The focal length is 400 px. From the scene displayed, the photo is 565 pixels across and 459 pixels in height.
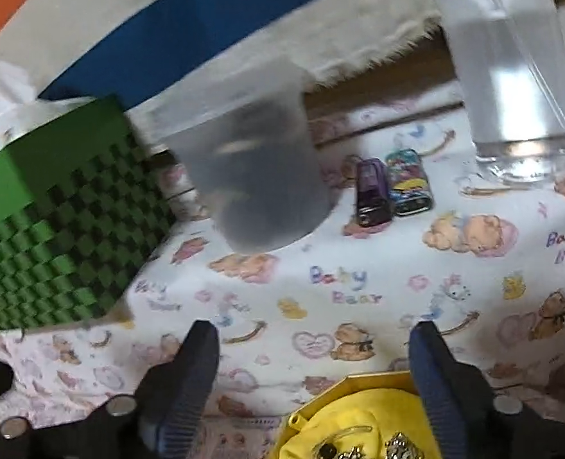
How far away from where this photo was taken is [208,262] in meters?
0.25

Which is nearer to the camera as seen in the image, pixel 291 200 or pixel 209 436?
pixel 291 200

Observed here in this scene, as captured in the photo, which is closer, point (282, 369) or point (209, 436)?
point (282, 369)

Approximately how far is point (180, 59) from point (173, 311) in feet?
0.61

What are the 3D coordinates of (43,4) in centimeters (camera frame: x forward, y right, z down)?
(24.1, -20.1, -18.3)

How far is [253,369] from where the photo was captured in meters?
0.27

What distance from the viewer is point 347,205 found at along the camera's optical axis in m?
0.25

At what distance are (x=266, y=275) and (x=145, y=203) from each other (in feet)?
0.49

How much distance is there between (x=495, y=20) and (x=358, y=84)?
0.14 m

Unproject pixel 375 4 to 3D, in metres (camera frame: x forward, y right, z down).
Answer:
(0.201, 0.053, -0.134)

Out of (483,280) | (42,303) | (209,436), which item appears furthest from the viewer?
(209,436)

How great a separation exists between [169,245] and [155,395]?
0.23 meters

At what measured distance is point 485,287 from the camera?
0.19 m

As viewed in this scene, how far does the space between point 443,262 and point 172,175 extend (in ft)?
0.79

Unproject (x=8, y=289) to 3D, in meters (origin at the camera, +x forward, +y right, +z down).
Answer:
(0.259, -0.222, 0.048)

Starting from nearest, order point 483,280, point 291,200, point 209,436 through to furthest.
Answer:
point 483,280 < point 291,200 < point 209,436

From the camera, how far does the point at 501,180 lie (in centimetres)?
19.5

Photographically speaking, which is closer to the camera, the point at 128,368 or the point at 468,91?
the point at 468,91

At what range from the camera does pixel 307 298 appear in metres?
0.22

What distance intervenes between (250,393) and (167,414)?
22.8 centimetres

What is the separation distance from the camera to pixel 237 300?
0.24 m

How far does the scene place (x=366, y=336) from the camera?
0.23 m

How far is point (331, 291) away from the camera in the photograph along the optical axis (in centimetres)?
21.3
